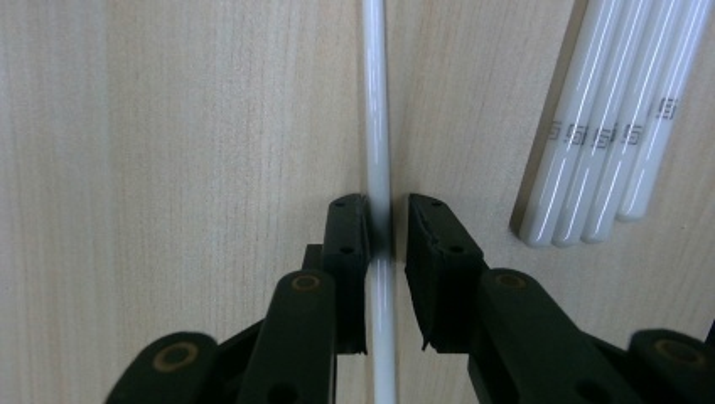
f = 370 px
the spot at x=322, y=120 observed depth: 10.4 cm.
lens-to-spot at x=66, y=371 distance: 12.6 cm.
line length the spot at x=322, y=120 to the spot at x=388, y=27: 3.0 cm.
